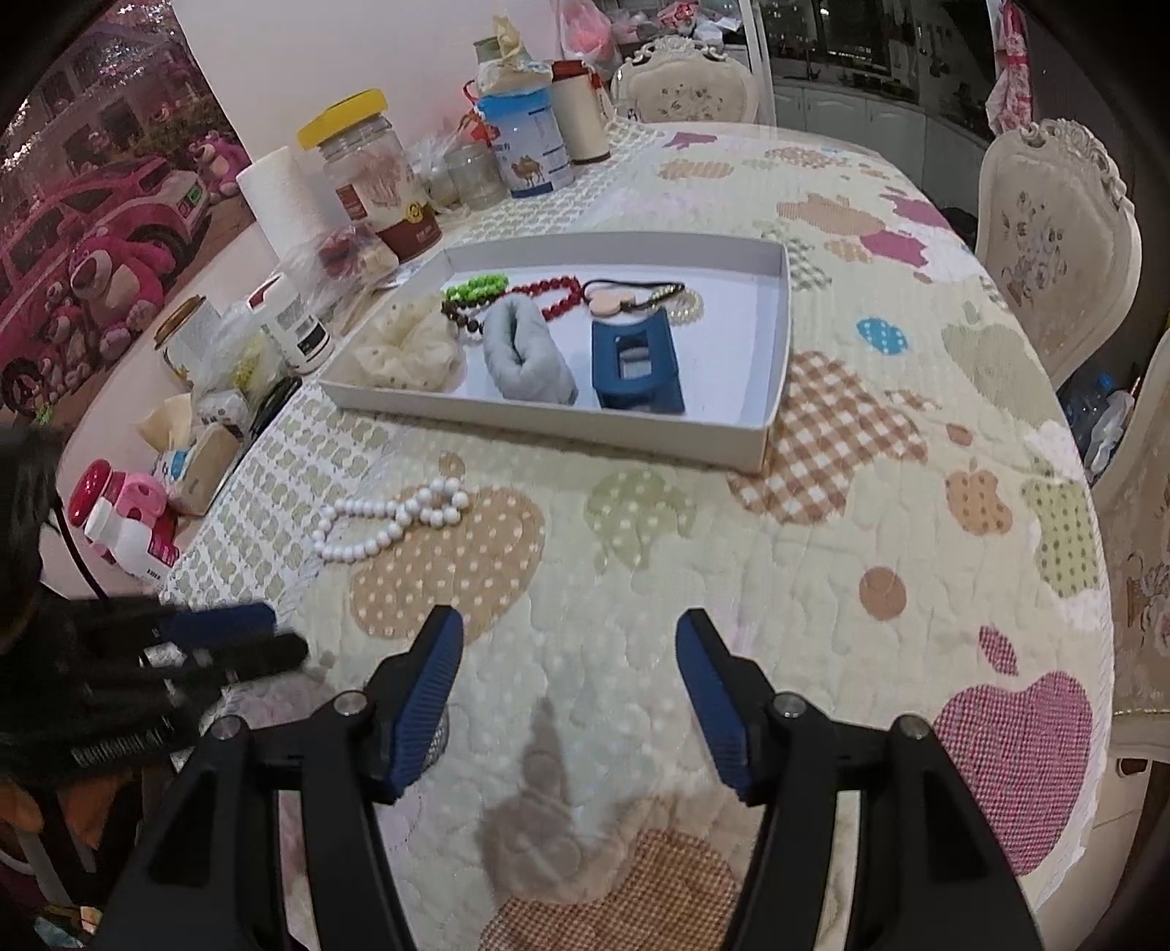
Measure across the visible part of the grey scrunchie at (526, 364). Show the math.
Actual size ≈ 4.1 cm
Opposite edges: (489, 374), (554, 342)
Apparent size = √((554 − 489)² + (374 − 342)²) = 72 px
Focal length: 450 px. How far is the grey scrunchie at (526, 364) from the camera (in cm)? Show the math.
Depth = focal length × actual size / apparent size = 450 × 4.1 / 72 = 25.6 cm
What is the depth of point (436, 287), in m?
0.412
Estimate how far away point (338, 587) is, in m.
0.241
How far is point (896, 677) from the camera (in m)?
0.141
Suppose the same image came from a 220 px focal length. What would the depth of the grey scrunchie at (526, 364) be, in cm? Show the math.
Depth = focal length × actual size / apparent size = 220 × 4.1 / 72 = 12.5 cm
